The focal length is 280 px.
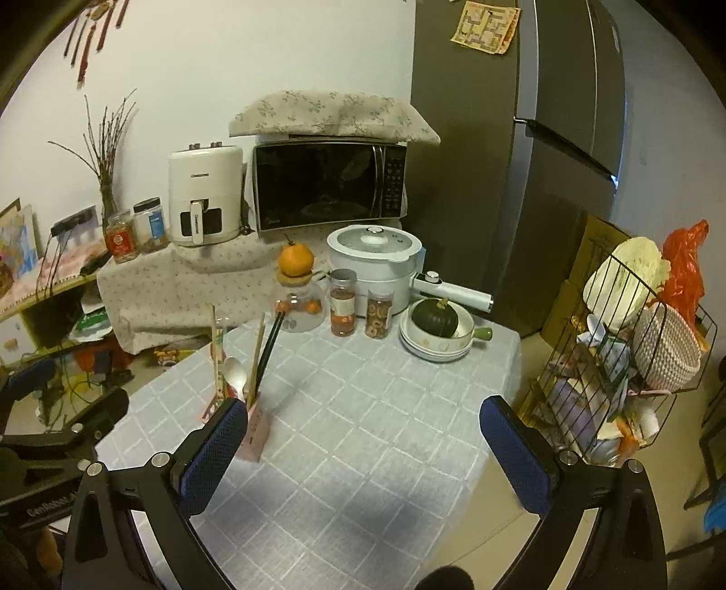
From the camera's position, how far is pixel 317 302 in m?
0.66

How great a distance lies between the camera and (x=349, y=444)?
42.4 cm

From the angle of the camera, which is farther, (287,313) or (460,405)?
(287,313)

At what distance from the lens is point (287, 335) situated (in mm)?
635

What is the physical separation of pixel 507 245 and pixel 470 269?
0.601 feet

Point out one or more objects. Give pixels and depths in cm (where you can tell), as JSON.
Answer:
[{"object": "wire rack", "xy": [626, 363]}, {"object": "spoon", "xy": [235, 373], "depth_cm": 37.1}, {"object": "holder", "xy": [257, 431], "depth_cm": 37.6}]

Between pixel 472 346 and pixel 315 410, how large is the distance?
394mm

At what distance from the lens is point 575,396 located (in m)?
0.42

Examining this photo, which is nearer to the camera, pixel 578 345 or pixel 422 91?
pixel 578 345

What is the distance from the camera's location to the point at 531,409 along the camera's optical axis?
2.019 ft

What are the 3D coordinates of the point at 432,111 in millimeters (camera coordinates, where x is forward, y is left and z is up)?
(801, -250, 766)

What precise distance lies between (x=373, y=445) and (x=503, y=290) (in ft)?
2.03

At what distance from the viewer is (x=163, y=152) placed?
661mm

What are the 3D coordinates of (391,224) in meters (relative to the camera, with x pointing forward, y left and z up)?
(0.940, -0.095, 0.330)

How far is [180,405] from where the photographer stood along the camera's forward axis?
0.44m

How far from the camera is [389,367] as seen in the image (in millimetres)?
573

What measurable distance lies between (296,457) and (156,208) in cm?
77.2

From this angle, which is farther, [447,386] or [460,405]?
[447,386]
